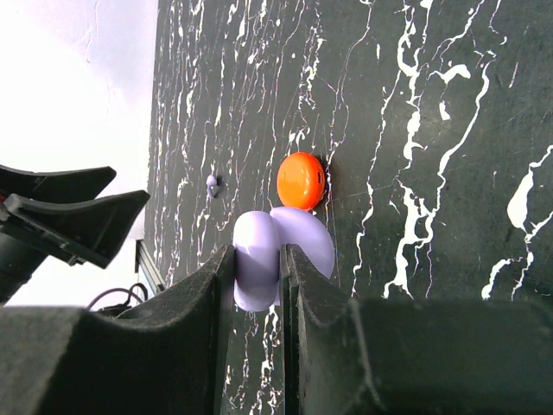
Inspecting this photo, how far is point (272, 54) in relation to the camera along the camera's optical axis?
1.112 feet

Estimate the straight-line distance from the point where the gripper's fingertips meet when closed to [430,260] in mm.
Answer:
110

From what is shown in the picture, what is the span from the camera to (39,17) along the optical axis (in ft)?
2.079

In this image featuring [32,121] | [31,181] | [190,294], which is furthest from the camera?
[32,121]

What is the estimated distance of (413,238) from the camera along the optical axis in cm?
20.8

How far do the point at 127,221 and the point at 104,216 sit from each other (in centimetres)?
2.5

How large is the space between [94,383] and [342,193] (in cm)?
23.5

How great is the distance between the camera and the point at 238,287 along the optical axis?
0.145 metres

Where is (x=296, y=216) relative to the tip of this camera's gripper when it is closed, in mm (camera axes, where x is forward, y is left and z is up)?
(13, -17, 14)

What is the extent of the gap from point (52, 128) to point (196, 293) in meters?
0.781

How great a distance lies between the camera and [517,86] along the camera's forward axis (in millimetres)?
160

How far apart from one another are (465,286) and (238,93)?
322 mm

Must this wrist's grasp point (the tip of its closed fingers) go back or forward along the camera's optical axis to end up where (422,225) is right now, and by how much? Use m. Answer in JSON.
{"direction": "forward", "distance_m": 0.053}

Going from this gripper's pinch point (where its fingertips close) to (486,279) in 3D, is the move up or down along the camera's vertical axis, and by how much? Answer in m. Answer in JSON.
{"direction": "down", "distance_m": 0.019}

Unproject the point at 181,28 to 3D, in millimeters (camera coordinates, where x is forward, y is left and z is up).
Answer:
(578, 165, 313)

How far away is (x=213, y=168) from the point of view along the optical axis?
1.530 ft

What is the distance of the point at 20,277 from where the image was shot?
1.023 feet

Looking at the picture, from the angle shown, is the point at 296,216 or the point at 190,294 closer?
the point at 190,294

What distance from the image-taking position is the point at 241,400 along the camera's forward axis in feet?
1.330

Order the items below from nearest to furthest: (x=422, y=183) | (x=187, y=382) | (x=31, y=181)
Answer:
(x=187, y=382) < (x=422, y=183) < (x=31, y=181)

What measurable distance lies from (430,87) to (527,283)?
11.6 centimetres

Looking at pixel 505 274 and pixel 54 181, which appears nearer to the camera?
pixel 505 274

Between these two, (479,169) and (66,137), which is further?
(66,137)

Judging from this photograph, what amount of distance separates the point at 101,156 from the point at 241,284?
2.438 ft

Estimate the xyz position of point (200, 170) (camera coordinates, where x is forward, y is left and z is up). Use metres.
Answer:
(0.511, 0.116, 0.060)

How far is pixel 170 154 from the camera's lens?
0.636 m

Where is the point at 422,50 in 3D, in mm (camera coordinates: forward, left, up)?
(201, -87, 96)
